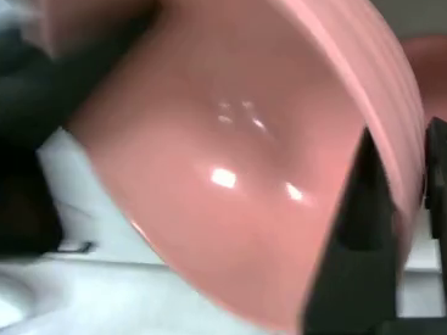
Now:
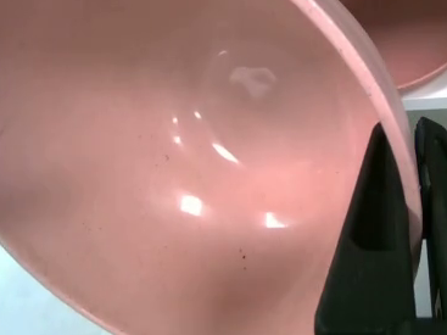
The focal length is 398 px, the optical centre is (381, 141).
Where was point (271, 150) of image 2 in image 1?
hidden
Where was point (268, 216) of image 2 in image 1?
hidden
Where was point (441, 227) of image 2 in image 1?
on the gripper
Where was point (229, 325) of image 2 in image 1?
out of view
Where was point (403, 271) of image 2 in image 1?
on the gripper
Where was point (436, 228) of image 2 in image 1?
on the gripper
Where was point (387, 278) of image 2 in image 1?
on the gripper
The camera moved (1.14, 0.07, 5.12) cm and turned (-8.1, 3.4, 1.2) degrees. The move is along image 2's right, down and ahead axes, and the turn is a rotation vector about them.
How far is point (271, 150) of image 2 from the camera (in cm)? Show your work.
In image 1: hidden, so can't triangulate
Estimated depth ≈ 16.6 cm
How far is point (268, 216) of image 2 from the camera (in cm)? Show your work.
In image 1: hidden, so can't triangulate
Estimated depth ≈ 16.8 cm
